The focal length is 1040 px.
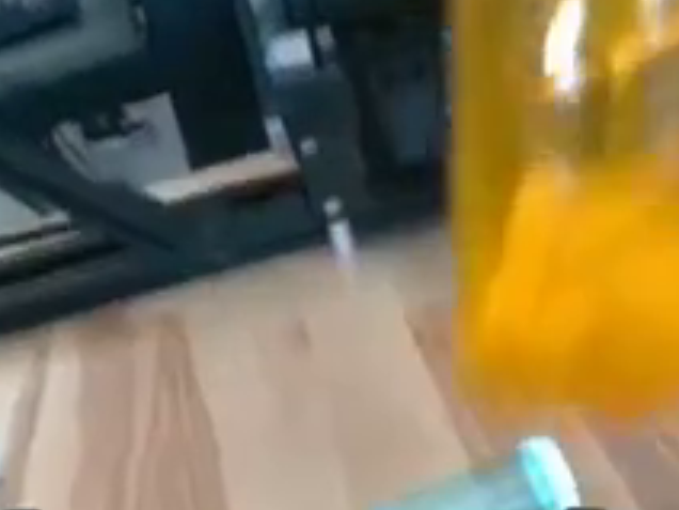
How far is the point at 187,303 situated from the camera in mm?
550

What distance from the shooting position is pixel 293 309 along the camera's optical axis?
1.683 feet

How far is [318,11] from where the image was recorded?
521 mm

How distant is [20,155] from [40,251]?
0.084 meters

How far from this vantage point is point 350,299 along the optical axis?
0.510 metres

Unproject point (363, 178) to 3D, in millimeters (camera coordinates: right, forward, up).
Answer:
(12, 585, 41)

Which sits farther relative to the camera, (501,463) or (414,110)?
(414,110)

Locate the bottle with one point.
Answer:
(613, 117)

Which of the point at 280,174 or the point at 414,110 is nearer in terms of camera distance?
the point at 414,110

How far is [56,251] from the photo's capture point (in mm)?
601

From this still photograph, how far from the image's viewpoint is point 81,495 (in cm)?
40.8

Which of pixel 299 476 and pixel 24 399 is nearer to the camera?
pixel 299 476

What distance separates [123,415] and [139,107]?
529mm

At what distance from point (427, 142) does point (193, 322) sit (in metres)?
0.158

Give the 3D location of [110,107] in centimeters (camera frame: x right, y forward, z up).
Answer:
(-20.3, 92.0, 13.0)

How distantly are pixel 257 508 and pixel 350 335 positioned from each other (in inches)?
4.80

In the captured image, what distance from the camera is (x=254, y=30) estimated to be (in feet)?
3.094

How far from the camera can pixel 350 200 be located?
1.861 feet
